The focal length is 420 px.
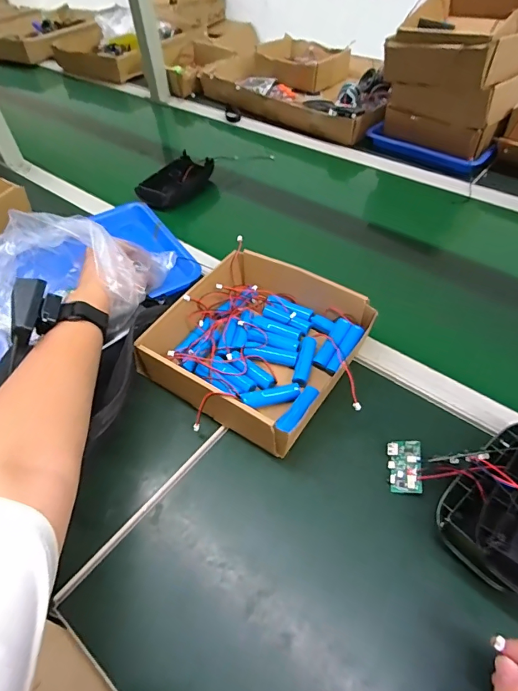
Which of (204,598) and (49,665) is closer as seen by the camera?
(204,598)

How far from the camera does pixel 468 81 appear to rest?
2.356 feet

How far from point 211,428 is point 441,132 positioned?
2.319 feet

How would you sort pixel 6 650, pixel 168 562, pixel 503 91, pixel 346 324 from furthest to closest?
pixel 503 91
pixel 346 324
pixel 168 562
pixel 6 650

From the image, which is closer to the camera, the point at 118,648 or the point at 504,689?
the point at 504,689

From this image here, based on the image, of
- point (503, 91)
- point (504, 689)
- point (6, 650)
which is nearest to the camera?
point (6, 650)

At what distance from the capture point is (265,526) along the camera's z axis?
0.41m

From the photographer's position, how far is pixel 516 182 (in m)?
0.80

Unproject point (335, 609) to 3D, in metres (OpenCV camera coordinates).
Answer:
(0.065, 0.225, 0.361)

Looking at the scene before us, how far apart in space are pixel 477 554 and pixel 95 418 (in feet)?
1.15

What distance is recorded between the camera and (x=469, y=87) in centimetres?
72.2

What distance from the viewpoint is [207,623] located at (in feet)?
1.19

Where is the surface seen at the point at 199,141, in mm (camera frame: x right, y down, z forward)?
(-170, -583, 1208)

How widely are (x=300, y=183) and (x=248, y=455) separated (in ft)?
2.62

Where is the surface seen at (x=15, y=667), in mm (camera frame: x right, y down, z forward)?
(-124, 164, 216)

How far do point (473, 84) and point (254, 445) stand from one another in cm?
70.8

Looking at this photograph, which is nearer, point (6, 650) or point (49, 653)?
point (6, 650)

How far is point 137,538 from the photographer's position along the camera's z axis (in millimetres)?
407

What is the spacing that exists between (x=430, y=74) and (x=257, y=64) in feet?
1.79

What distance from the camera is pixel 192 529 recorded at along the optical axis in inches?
16.10

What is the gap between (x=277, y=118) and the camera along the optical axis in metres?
0.99

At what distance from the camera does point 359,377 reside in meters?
0.52

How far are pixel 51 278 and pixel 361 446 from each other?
0.49 meters
